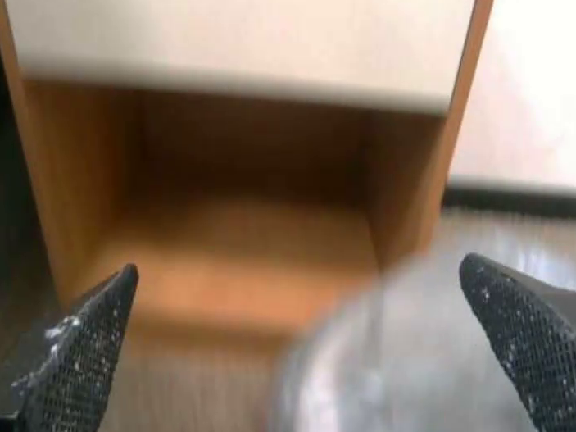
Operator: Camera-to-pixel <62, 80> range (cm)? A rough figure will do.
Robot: 39 cm or so.
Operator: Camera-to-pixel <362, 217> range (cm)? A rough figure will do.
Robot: 62 cm or so.
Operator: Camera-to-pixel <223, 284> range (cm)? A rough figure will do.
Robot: 50 cm or so.
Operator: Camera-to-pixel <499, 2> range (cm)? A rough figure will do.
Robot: 64 cm or so.
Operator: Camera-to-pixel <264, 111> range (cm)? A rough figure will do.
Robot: 64 cm or so.
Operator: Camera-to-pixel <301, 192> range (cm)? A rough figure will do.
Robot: 65 cm or so.
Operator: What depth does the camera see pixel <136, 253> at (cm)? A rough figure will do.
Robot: It's 51 cm away.
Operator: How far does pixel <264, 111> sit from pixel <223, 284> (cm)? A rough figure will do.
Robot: Around 24 cm.
